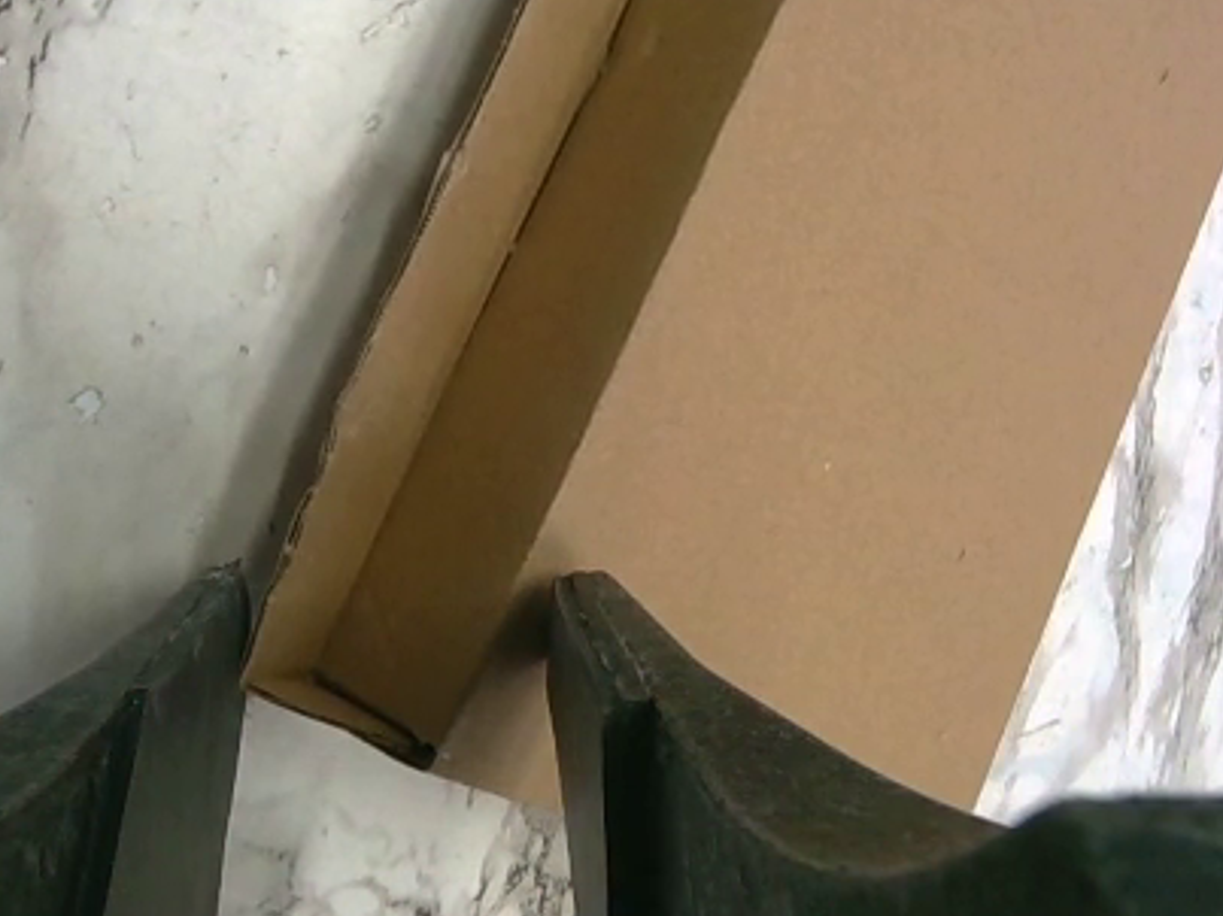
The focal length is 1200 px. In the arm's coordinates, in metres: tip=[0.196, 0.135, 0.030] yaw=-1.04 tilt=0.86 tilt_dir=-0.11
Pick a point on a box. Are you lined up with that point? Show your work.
Box: at (772, 310)
Going straight down, the gripper lands at: (368, 577)
Offset right in the image ≈ 0.052 m
Offset up in the image ≈ 0.033 m
Image right, in the arm's axes = (cos(yaw), sin(yaw)) = (cos(-1.04), sin(-1.04)) = (0.506, -0.862)
Image up, in the arm's axes = (-sin(yaw), cos(yaw)) = (0.862, 0.506)
Move = offset right × image right + offset up × image up = 0.052 × (0.506, -0.862) + 0.033 × (0.862, 0.506) = (0.055, -0.028) m
Goal = tip + move = (0.196, 0.135) + (0.055, -0.028) = (0.251, 0.107) m
Distance to move = √(0.055² + (-0.028)²) = 0.062 m
Lined up (within 0.02 m)? 0.062 ≥ 0.02, so no
